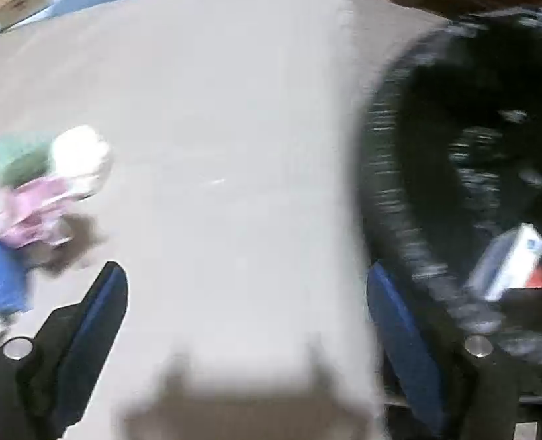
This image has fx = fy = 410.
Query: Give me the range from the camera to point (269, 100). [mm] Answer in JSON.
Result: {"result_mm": 352}
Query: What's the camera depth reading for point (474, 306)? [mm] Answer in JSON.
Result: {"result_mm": 208}
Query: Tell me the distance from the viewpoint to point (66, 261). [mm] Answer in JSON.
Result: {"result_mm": 300}
